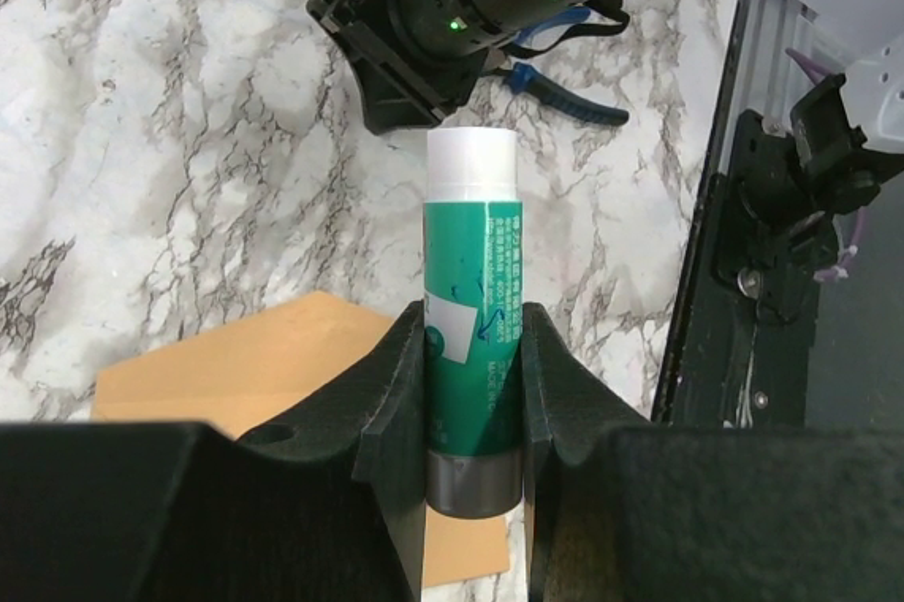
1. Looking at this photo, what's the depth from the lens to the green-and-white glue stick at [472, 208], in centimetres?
11.3 centimetres, roughly.
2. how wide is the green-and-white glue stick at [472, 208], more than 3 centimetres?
no
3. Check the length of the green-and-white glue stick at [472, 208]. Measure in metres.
I'd say 0.072 metres.
